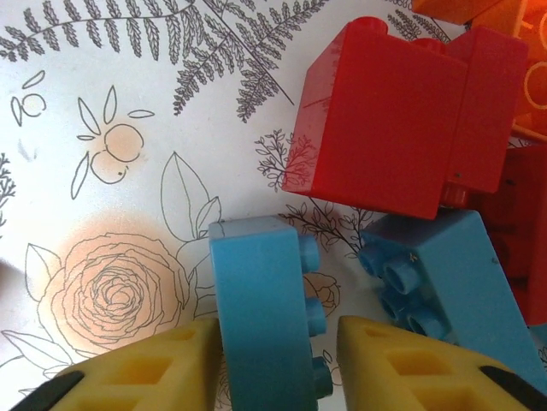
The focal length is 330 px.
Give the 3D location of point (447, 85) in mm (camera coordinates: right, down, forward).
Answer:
(40, -28, 77)

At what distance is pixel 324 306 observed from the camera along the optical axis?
10.8cm

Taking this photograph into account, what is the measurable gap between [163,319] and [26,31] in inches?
3.42

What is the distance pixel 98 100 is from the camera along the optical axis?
0.300 feet

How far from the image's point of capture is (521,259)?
0.087 m

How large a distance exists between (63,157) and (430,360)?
0.104m

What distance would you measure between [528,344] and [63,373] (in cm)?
10.8

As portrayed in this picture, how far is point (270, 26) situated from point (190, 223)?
0.063 meters

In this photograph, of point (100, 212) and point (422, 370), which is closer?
point (422, 370)

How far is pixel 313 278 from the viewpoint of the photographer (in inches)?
4.20

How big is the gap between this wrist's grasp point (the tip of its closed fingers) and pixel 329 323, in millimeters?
23

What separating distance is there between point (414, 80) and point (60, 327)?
0.369ft

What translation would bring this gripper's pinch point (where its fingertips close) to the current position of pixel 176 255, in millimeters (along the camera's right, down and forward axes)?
(-30, -21, 5)

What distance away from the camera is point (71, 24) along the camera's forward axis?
0.089 m

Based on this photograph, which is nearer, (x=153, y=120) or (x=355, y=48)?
(x=355, y=48)

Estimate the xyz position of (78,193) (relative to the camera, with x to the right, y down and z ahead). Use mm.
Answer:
(-55, -3, 92)

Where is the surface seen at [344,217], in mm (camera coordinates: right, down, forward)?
(22, 4, 107)

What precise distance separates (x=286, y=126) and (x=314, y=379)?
0.069 meters

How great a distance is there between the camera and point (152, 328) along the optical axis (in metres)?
0.098

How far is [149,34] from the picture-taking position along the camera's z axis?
93 mm

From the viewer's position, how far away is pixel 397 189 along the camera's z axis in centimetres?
7.6

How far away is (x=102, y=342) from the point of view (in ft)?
0.312

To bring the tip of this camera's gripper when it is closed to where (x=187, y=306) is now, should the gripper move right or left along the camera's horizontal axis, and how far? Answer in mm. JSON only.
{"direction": "left", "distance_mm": 28}
